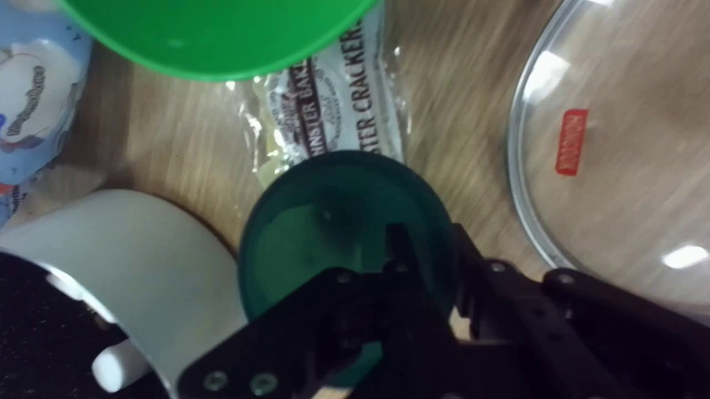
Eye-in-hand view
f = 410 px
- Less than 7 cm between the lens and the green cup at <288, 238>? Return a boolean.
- false
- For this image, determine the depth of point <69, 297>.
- 29.2 cm from the camera.
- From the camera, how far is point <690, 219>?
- The camera is 16.8 cm from point <690, 219>.
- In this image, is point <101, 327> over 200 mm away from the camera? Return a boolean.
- true
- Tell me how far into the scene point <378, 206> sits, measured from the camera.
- Looks like 15.5 cm.
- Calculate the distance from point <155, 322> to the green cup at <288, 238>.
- Close to 8.1 cm.
